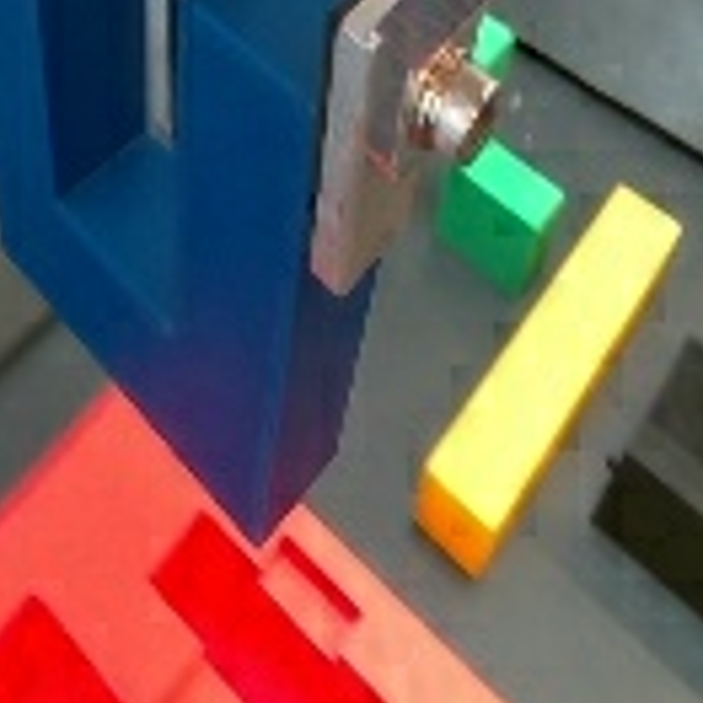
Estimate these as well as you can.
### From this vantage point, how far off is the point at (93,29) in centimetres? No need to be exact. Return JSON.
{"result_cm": 19}

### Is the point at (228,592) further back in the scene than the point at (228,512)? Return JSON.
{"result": true}

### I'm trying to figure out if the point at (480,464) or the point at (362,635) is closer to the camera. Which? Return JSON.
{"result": "point at (362,635)"}

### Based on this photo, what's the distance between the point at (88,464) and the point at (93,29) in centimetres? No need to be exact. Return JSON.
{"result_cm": 20}

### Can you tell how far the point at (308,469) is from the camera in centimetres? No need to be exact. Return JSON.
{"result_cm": 21}

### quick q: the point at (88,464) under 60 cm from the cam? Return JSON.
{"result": true}

